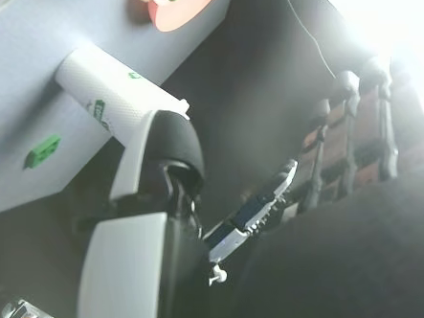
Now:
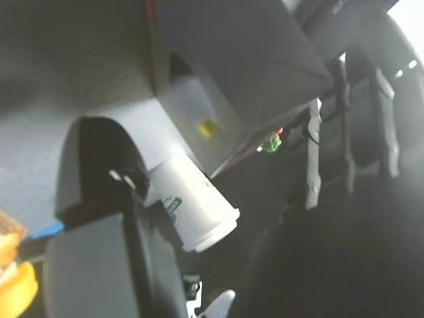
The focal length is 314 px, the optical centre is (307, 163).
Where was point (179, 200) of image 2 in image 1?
[101, 103]
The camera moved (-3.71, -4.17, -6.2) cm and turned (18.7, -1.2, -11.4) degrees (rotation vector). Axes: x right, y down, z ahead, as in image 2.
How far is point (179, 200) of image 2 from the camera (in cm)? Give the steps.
Same point in image 1: (101, 103)
Lens distortion: small
Without the rotation = (101, 103) rotated by (-18.7, 1.2, 11.4) degrees = (121, 168)
Disparity in x = 121 - 179 = -58 px
Pixels from centre = 121 - 307 = -186 px
Depth = (focal length * move right - pixels from centre * move ahead) / disparity = (314 * (-3.71) - (-186) * (-6.2)) / (-58) = (-1164.94 - 1153.2) / (-58) = -2318.14 / (-58) = 40.0 cm
